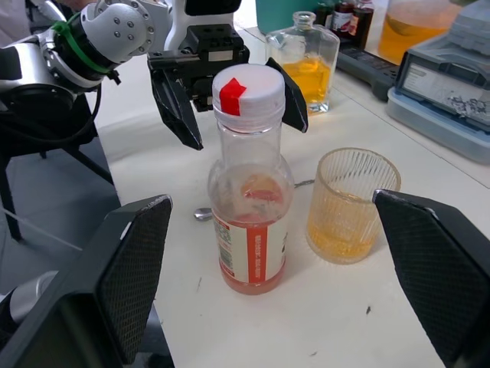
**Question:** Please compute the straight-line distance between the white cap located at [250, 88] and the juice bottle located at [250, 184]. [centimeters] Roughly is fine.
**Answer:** 6 cm

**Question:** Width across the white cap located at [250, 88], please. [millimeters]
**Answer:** 37 mm, roughly.

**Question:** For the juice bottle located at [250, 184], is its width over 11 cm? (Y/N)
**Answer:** N

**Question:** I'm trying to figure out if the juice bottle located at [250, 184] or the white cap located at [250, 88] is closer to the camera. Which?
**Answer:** The nearer one is the white cap.

